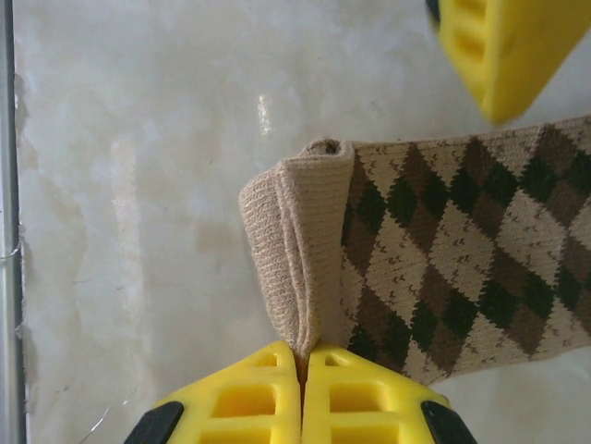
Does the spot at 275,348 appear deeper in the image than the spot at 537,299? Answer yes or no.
No.
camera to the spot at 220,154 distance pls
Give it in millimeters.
131
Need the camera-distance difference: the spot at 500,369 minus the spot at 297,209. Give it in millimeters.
39
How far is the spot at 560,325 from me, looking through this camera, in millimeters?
125
